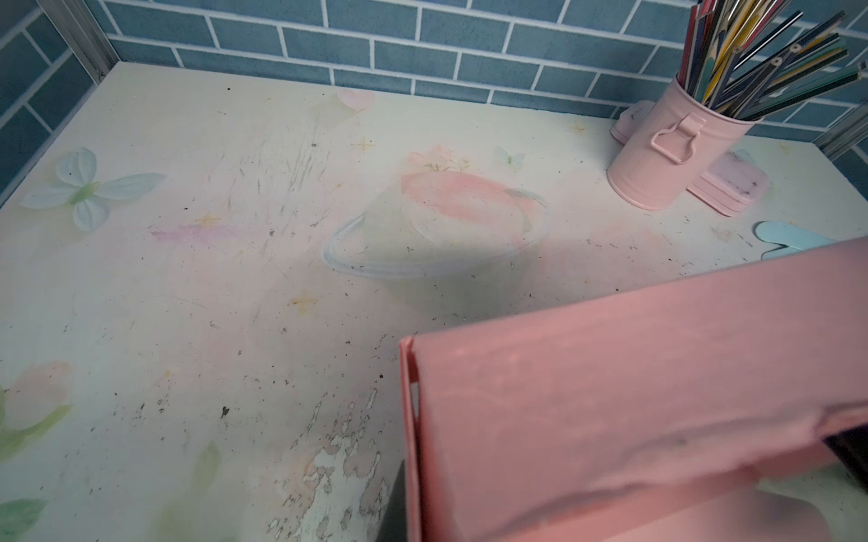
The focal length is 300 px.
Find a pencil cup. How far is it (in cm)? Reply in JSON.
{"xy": [685, 134], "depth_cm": 32.6}
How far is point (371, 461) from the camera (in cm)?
23.1
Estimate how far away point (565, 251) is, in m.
0.352
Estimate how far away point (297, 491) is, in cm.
21.8
